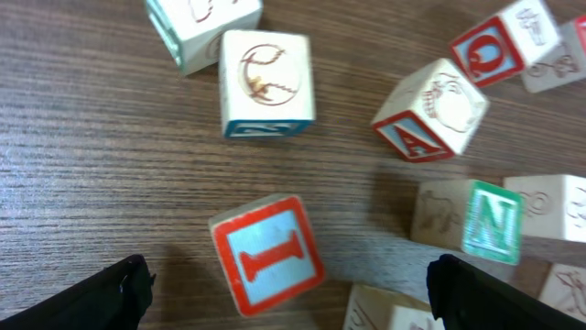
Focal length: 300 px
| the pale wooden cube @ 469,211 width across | 3 cm |
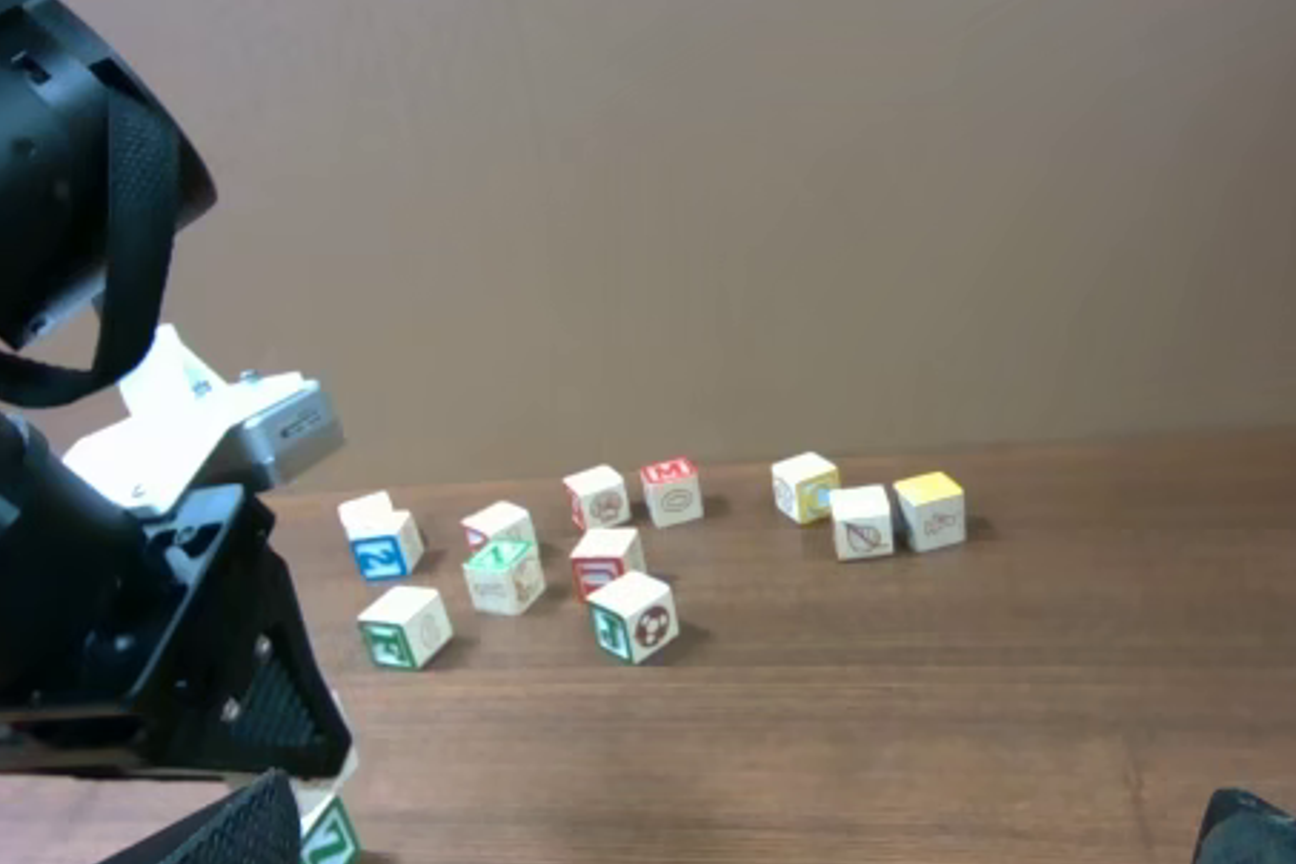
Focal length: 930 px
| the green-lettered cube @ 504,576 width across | 4 cm |
